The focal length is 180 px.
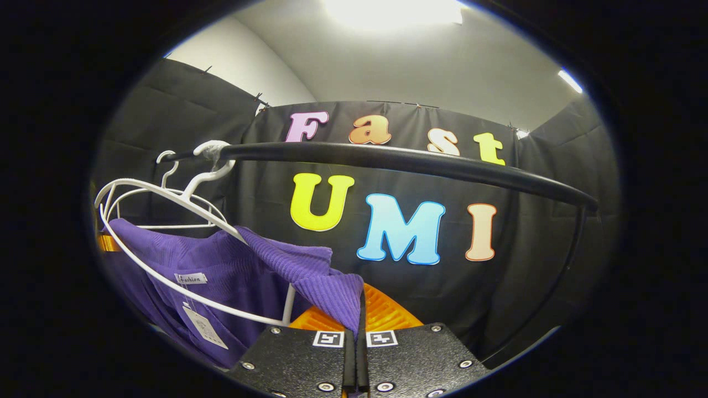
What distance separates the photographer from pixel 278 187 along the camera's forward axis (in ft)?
2.889

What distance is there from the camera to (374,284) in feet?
2.207

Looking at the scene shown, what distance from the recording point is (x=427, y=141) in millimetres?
820

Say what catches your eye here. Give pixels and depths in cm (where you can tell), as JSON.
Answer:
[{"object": "paper tag", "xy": [204, 325]}, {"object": "rail", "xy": [420, 163], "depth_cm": 11.9}, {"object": "white hanger", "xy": [173, 193]}, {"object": "garment", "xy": [221, 271]}]

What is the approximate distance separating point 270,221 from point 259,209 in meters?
0.113

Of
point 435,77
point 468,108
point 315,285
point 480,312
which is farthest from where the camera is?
point 468,108

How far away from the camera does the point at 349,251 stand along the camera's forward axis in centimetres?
72.5

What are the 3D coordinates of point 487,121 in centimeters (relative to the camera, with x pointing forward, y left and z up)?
(79.5, -86.0, 60.7)

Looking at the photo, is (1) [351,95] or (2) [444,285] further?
(1) [351,95]

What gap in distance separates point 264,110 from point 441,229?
4.771 ft

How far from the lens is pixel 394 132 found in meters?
0.866

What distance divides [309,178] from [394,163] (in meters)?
0.790

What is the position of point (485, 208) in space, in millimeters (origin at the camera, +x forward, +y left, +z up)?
(672, -612, -28)

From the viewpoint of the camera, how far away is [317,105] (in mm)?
1022

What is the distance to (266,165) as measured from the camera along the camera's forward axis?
939 mm

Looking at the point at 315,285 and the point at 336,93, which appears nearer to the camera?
the point at 315,285

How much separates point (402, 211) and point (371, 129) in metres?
0.535

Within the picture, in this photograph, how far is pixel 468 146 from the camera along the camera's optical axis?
2.540ft
